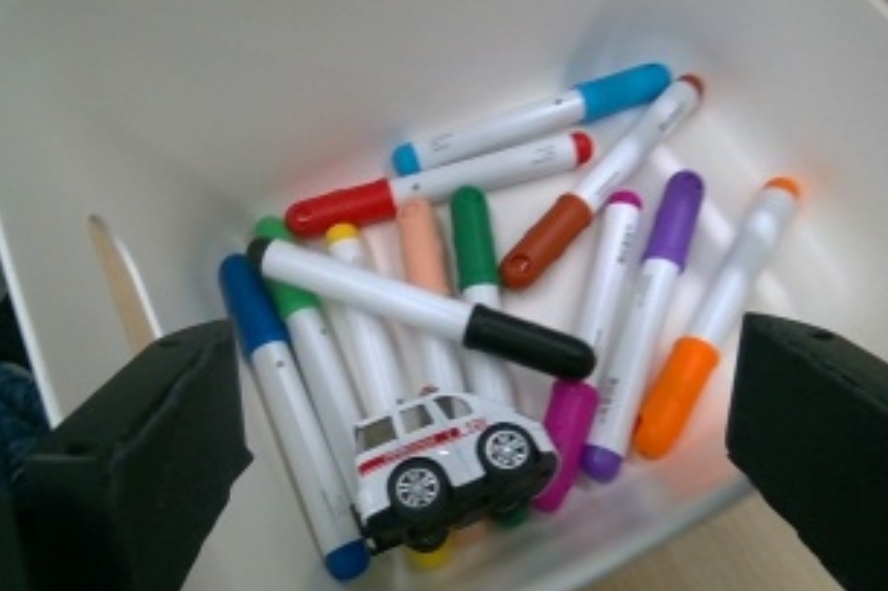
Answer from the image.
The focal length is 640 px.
The straight-line distance between the blue marker at pixel x=260, y=324 and the toy car at pixel x=458, y=458 is 9.2 centimetres.
The true width of the toy car at pixel x=458, y=458 is 5.8 centimetres.
The depth of the bin at pixel x=196, y=88 is 20.4 centimetres.
